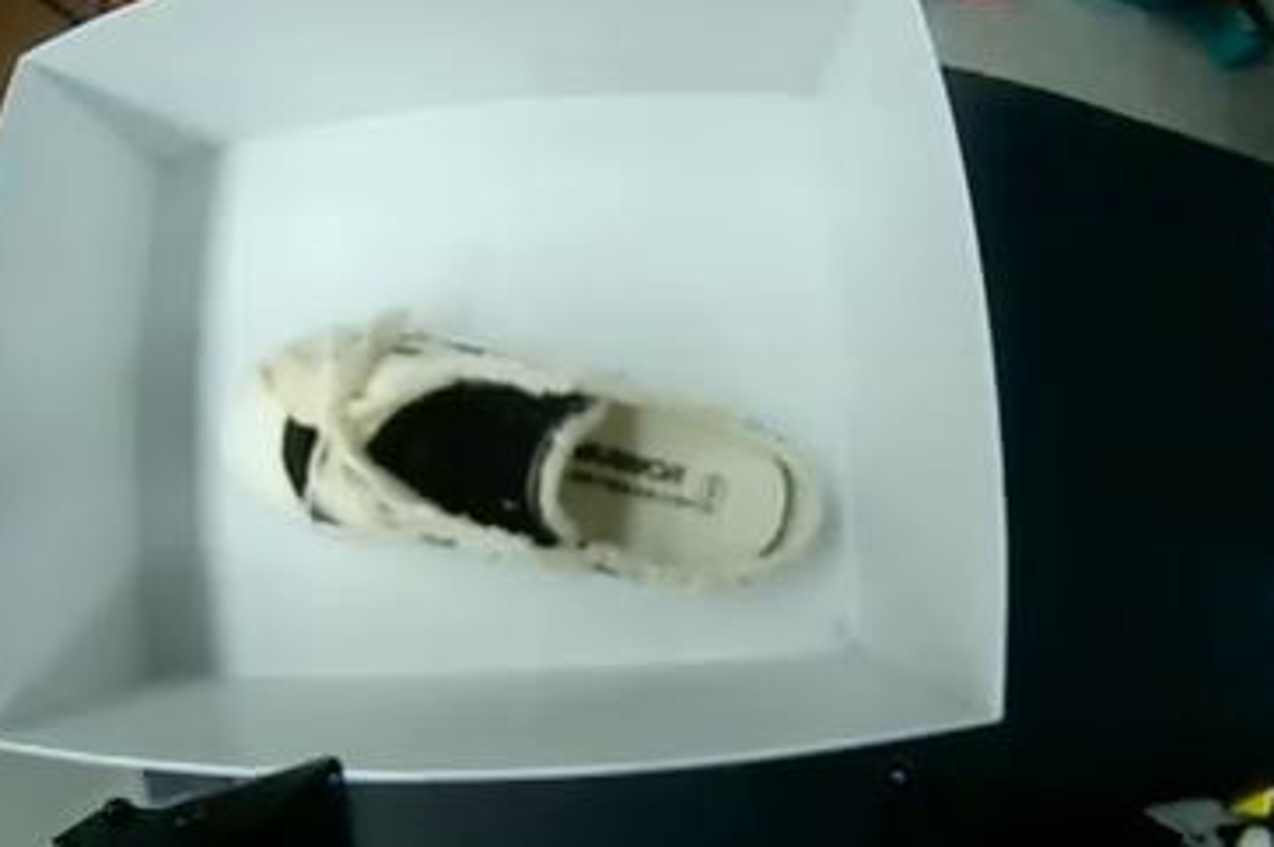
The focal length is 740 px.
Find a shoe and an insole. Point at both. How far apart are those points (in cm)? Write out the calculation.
Shoe: pixel (393, 428), depth ≈ 28.2 cm
Insole: pixel (666, 488), depth ≈ 31.8 cm
Gap in the image plane ≈ 11.2 cm
Depth gap = 31.8 − 28.2 = 3.6 cm
Total distance = √(gap in the image plane² + depth gap²) = √(11.2² + 3.6²) = 11.8 cm
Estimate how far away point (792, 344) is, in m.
0.344
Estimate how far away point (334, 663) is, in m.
0.344
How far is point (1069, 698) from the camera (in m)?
0.349
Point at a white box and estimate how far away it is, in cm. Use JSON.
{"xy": [642, 145], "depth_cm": 34.1}
